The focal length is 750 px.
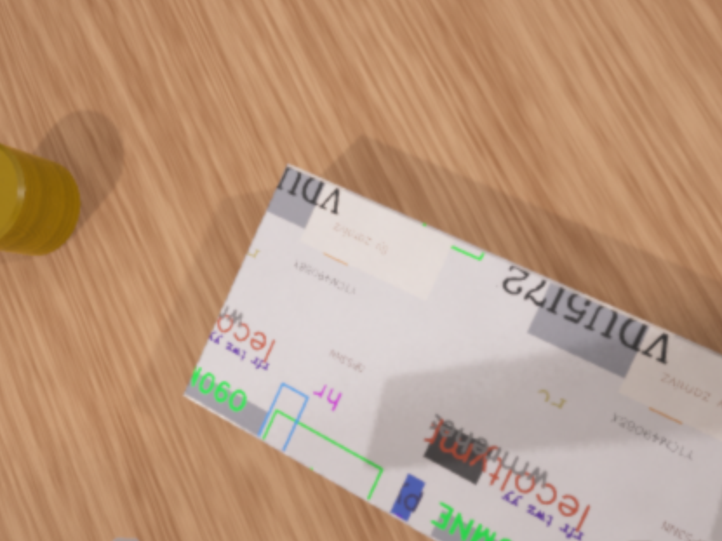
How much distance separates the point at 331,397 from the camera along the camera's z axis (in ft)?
0.641

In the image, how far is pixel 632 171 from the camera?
7.93 inches

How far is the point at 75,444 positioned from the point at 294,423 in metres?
0.089

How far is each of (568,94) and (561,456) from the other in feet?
0.323

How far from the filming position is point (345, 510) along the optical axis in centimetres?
21.5

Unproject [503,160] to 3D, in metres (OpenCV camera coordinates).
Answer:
(0.040, -0.031, 0.211)

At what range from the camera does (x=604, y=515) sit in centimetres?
17.4

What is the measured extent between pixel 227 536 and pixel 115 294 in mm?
85

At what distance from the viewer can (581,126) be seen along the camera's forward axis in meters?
0.206

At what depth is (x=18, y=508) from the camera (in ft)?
0.810

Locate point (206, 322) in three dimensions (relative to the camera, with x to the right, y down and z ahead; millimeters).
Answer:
(-48, 16, 233)

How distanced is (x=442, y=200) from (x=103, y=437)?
0.433 feet

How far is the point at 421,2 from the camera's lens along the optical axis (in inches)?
8.76

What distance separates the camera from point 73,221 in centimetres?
24.7
